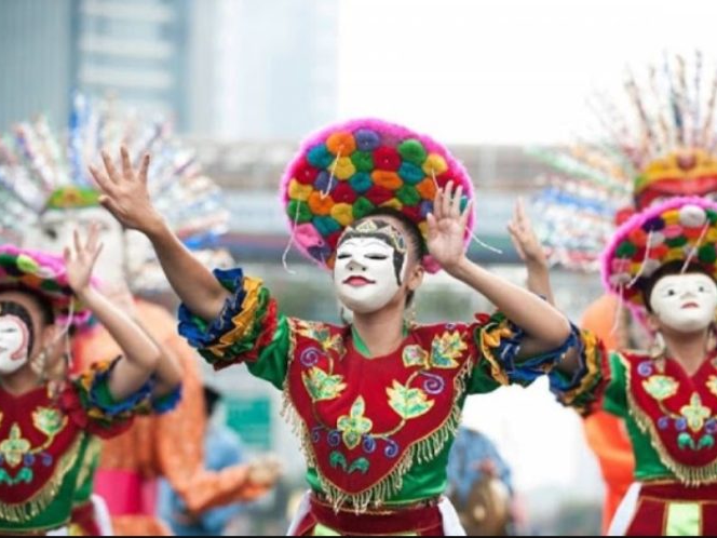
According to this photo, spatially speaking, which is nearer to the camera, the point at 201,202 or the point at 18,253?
the point at 18,253

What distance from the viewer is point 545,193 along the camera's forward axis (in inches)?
553

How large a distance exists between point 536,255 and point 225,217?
6.07 meters

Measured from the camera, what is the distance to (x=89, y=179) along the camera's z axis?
15.0m

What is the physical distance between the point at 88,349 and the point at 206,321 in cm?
545

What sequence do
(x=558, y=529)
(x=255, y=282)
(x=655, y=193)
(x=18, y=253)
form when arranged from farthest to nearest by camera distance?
1. (x=558, y=529)
2. (x=655, y=193)
3. (x=18, y=253)
4. (x=255, y=282)

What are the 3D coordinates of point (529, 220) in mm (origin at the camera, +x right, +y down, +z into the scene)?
(459, -129, 9062)

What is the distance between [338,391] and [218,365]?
320 mm

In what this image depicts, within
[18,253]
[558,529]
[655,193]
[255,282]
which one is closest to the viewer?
[255,282]

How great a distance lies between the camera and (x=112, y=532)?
12.8 m

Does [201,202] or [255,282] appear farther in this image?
[201,202]

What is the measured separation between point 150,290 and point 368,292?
270 inches

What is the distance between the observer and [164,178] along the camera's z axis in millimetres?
15029

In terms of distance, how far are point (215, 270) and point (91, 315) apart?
13.0 ft

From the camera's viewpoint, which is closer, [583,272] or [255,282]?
[255,282]

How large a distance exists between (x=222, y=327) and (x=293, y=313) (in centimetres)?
1999

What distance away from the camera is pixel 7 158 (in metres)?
15.7

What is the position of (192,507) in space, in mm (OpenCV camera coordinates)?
(-699, 1004, 14253)

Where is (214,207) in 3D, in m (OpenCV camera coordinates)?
(-0.65, -0.28, 15.30)

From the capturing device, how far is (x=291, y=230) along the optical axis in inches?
378

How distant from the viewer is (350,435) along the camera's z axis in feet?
28.4

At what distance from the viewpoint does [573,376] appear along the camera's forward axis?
10.1m

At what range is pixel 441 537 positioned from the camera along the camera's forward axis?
8826 mm
